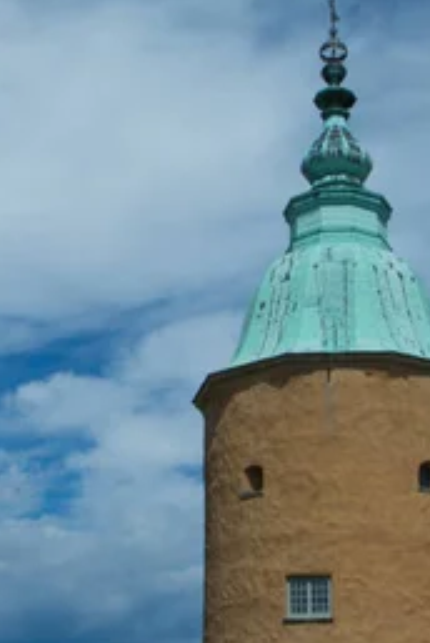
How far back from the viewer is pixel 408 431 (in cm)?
2466

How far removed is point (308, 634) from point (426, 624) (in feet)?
7.77

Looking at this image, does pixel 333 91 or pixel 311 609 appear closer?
pixel 311 609

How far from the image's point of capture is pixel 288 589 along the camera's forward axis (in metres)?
24.0

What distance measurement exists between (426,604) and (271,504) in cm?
372

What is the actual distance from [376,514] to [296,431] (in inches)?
94.2

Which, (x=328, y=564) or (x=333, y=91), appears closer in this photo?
(x=328, y=564)

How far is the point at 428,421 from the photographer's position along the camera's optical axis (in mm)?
24927

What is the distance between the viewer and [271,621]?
24.0 meters

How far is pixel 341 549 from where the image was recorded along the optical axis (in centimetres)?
2371

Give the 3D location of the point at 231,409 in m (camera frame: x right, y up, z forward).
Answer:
(0.37, -1.95, 26.04)

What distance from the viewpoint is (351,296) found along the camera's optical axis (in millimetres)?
25886

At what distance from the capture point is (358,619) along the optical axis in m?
23.3

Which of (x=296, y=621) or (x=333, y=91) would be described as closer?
(x=296, y=621)

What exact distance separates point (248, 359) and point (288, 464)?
2.83 meters

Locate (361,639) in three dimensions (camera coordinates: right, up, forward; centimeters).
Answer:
(289, -624, 2315)

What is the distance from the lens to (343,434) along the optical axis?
24.4m

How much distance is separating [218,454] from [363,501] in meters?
3.80

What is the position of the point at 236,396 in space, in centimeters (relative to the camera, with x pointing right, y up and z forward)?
(48, -167, 2599)

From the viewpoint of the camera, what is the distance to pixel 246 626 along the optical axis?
24.4m

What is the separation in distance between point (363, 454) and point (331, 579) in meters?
2.62
